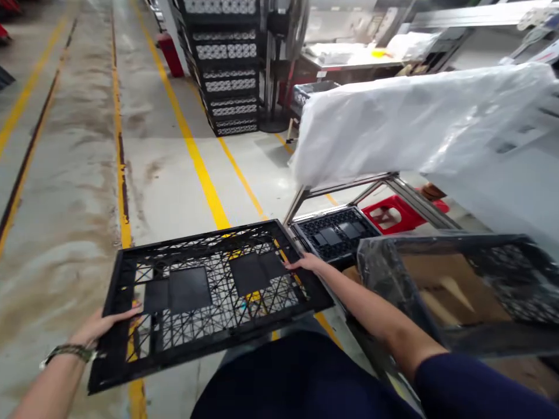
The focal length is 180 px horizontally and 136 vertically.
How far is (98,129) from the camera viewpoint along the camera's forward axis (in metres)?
1.832

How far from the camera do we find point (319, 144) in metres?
0.519

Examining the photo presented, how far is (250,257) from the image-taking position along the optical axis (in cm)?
61.5

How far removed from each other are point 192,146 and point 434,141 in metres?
1.943

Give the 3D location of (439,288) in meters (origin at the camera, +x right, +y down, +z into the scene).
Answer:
(0.672, 0.441, 0.800)

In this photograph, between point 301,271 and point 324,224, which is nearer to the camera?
point 301,271

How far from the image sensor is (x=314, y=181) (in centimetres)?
71.8

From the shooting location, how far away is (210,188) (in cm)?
163.1

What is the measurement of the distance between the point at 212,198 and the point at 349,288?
1.435 meters

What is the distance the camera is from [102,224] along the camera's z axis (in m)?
1.369

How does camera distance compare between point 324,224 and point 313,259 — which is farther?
point 324,224

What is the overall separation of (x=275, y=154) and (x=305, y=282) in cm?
185.1

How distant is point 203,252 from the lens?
64.3cm

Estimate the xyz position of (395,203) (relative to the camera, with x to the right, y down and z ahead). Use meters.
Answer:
(0.761, -0.055, 1.248)

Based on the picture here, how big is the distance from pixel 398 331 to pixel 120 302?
60.5cm

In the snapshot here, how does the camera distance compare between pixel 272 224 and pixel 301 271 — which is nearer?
pixel 301 271

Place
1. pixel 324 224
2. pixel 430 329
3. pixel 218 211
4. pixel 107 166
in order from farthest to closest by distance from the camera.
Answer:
pixel 107 166, pixel 218 211, pixel 324 224, pixel 430 329

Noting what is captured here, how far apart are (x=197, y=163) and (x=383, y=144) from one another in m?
1.640

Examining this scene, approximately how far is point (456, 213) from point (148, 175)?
261.0 centimetres

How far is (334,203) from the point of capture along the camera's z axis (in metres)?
1.688

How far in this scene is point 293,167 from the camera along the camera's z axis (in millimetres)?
647

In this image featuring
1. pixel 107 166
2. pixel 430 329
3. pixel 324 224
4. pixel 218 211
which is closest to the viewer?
pixel 430 329

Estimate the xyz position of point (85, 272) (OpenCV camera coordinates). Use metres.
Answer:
(-1.313, 0.569, 1.150)
